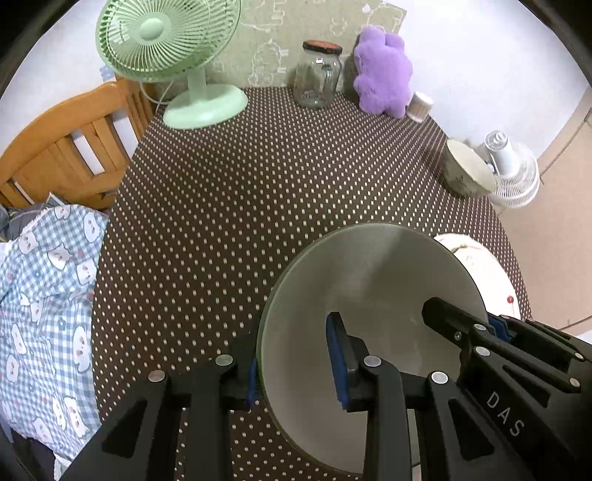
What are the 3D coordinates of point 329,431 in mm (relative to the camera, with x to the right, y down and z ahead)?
(14, 79, 80)

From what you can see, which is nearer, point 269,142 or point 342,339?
point 342,339

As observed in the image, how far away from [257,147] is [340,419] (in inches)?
13.43

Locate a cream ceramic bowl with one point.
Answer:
[466,170]

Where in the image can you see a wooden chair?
(70, 144)

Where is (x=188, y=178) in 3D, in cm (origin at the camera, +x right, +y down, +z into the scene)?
(-14.9, -10.7, 27.2)

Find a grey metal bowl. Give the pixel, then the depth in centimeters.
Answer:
(370, 274), 11.8 centimeters

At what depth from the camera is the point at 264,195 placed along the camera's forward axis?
0.894 feet

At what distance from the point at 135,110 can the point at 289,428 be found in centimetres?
60.6

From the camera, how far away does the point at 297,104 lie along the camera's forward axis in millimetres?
383

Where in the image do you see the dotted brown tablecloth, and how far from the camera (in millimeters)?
(241, 207), 262 millimeters

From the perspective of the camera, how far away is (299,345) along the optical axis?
0.320 feet

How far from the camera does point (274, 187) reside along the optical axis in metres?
0.28

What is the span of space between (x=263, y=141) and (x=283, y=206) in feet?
0.44

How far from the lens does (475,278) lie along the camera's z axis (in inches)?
8.87

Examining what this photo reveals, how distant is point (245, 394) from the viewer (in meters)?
0.06

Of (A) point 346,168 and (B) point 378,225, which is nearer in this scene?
(B) point 378,225

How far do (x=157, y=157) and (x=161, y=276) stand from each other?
8.04 inches

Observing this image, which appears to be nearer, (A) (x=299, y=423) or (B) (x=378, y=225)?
(A) (x=299, y=423)

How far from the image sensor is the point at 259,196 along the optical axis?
0.27 meters

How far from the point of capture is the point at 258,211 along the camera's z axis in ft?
0.86
